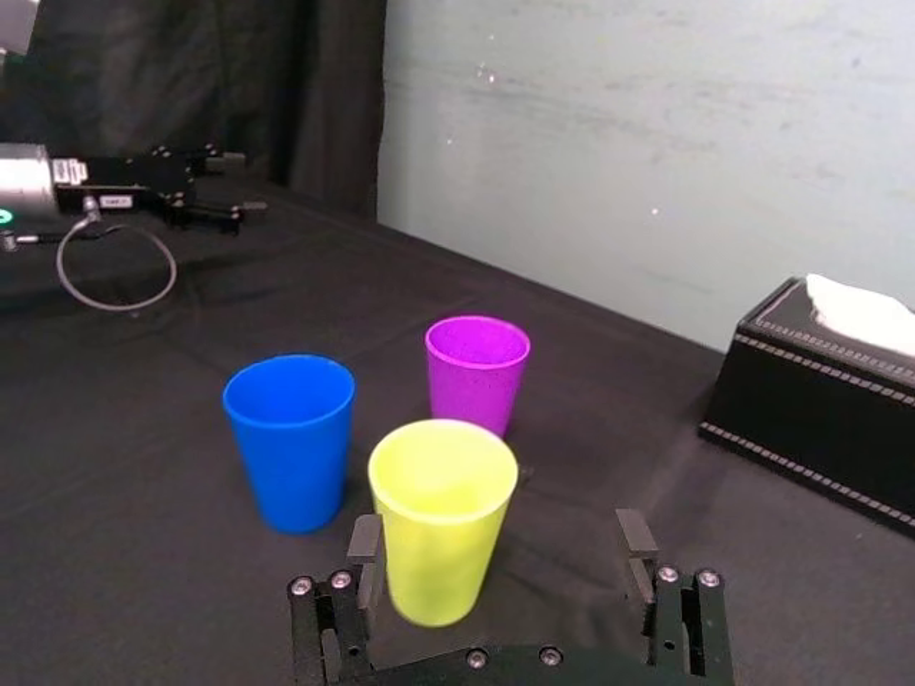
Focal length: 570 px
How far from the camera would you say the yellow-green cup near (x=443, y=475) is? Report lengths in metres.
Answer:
0.278 m
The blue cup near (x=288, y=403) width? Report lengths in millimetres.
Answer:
56 mm
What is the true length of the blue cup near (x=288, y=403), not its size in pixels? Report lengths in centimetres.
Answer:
9.4 cm
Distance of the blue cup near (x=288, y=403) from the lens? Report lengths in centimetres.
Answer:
32.2 cm
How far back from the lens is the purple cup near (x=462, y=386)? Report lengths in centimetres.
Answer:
32.8 cm
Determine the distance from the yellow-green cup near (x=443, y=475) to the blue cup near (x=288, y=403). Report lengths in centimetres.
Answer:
10.5 cm
